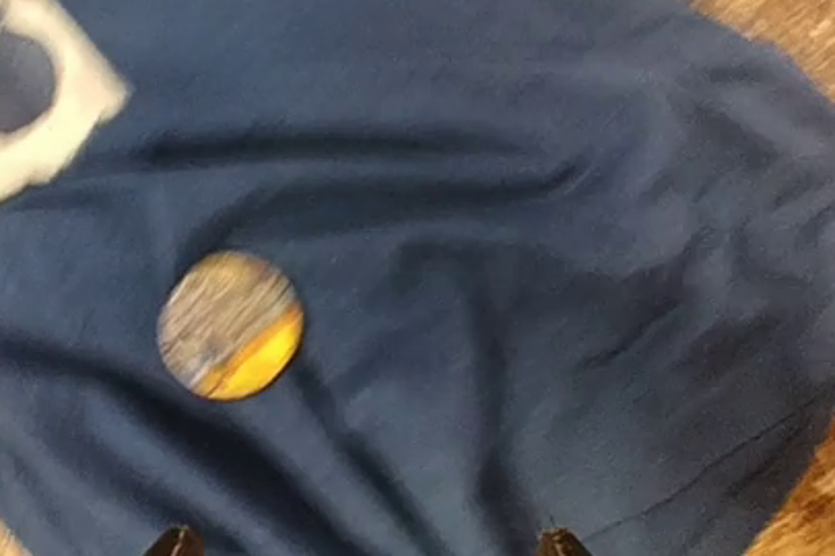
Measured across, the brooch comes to 4 cm.
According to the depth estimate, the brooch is 22 cm from the camera.
